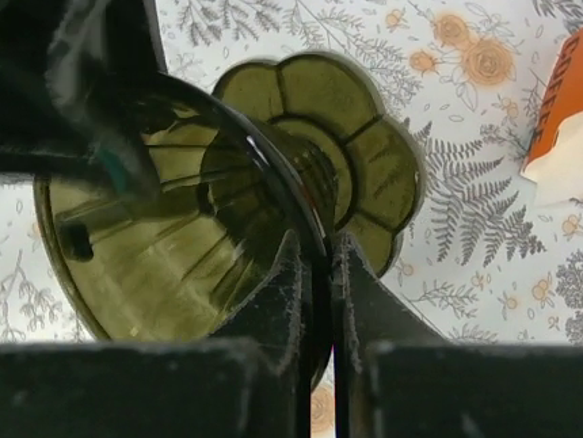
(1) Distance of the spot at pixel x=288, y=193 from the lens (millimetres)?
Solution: It's roughly 119 mm from the lens.
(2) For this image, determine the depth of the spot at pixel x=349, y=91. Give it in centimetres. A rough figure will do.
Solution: Estimated at 18 cm.
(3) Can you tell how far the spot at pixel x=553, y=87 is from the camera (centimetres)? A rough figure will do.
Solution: 41 cm, roughly.
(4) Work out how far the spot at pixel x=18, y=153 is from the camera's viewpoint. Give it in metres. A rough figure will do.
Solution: Around 0.12 m.
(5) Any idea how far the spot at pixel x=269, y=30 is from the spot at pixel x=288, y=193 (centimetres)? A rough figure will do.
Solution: Straight line: 35 cm.
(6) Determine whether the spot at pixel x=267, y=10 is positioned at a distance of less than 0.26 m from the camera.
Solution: No
